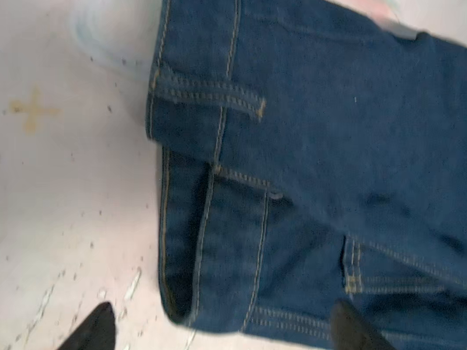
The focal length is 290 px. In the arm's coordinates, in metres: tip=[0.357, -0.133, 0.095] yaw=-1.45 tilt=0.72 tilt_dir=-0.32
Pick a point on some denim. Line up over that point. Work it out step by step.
Denim: pixel (379, 169)
Going straight down, the gripper lands at: (169, 259)
Gap right in the picture ≈ 0.145 m
Gap up in the picture ≈ 0.051 m
Picture right, in the arm's axes = (cos(yaw), sin(yaw)) = (cos(-1.45), sin(-1.45)) = (0.121, -0.993)
Picture up, in the arm's axes = (-sin(yaw), cos(yaw)) = (0.993, 0.121)
Move = gap right × picture right + gap up × picture up = 0.145 × (0.121, -0.993) + 0.051 × (0.993, 0.121) = (0.068, -0.138) m
New position = tip + move = (0.357, -0.133) + (0.068, -0.138) = (0.425, -0.271) m
Length of the move = √(0.068² + (-0.138)²) = 0.154 m
Lined up to begin with (within 0.02 m)? 0.154 ≥ 0.02, so no
